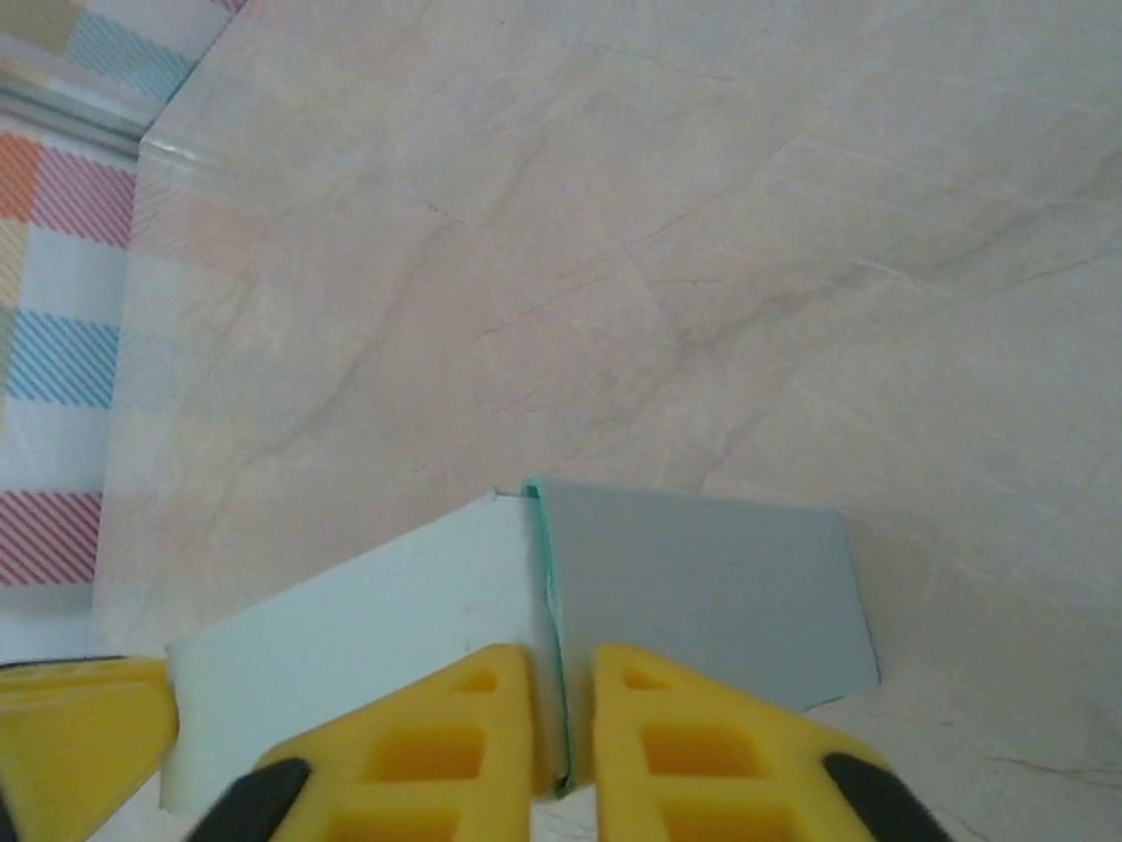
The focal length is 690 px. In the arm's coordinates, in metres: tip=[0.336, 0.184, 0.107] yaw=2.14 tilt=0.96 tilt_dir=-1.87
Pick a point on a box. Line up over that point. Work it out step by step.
Box: pixel (369, 632)
Where the gripper would land: (842, 633)
Error right in the image ≈ -0.041 m
Error up in the image ≈ 0.005 m
Image right, in the arm's axes = (cos(yaw), sin(yaw)) = (cos(2.14), sin(2.14)) = (-0.539, 0.842)
Image up, in the arm's axes = (-sin(yaw), cos(yaw)) = (-0.842, -0.539)
Move = error right × image right + error up × image up = -0.041 × (-0.539, 0.842) + 0.005 × (-0.842, -0.539) = (0.018, -0.037) m
Target = tip + move = (0.336, 0.184) + (0.018, -0.037) = (0.354, 0.147) m
Length of the move = √(0.018² + (-0.037)²) = 0.041 m
Lined up already (within 0.02 m)? 0.041 ≥ 0.02, so no
